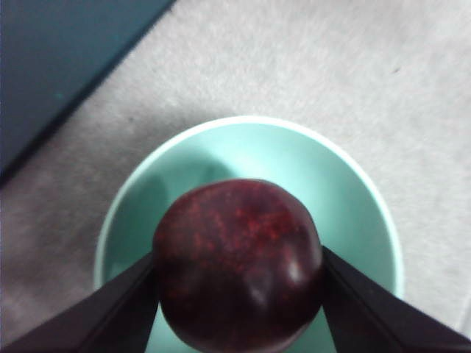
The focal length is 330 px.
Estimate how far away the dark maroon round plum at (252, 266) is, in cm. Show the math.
True span ≈ 5.1 cm
Edge pixels: (156, 266), (321, 266)
Apparent span = 321 - 156 = 165 px
Depth = focal length · true span / apparent span = 330 · 5.1 / 165 = 10.2 cm
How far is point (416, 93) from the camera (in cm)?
23.0
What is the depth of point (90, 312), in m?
0.08
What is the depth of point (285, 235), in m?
0.10
